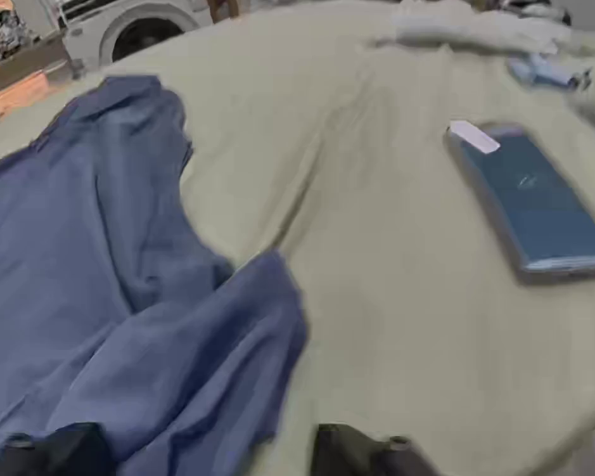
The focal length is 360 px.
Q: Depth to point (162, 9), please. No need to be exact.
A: It's about 126 centimetres away.
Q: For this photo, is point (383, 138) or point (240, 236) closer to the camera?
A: That would be point (240, 236).
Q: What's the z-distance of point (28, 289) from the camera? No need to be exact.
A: I'd estimate 20 centimetres.
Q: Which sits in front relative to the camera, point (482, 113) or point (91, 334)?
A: The nearer one is point (91, 334).
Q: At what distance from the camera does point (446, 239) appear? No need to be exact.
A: Around 20 centimetres.
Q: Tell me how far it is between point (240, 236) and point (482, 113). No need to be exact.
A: They're about 25 centimetres apart.
